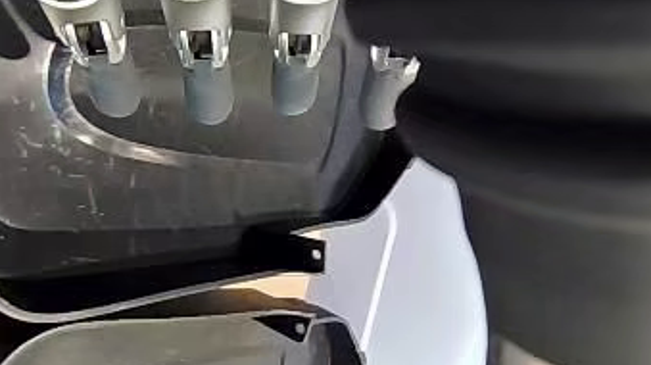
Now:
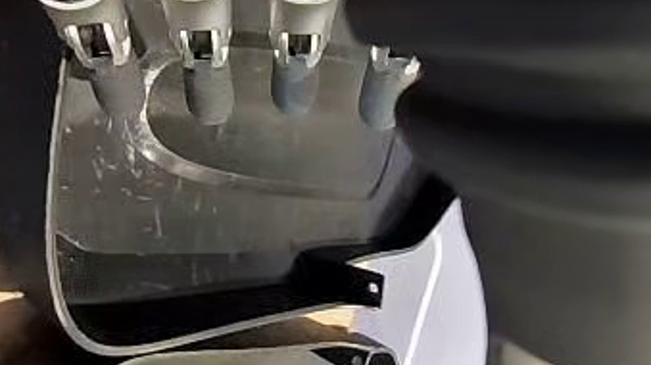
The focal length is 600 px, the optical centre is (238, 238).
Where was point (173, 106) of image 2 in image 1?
[98, 84]
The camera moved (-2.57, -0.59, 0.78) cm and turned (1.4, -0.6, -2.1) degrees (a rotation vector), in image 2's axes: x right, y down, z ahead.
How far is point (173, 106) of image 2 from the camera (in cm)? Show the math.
In image 1: (98, 84)
Lens distortion: small
Corrected for the turn = (98, 84) rotated by (-1.4, 0.6, 2.1) degrees = (111, 95)
Parallax in x = 111 - 173 = -62 px
Pixels from centre = 111 - 238 = -127 px
Depth = (focal length * move right - pixels from centre * move ahead) / parallax = (600 * (-2.57) - (-127) * 0.78) / (-62) = (-1542 - (-99.06)) / (-62) = -1442.94 / (-62) = 23.3 cm
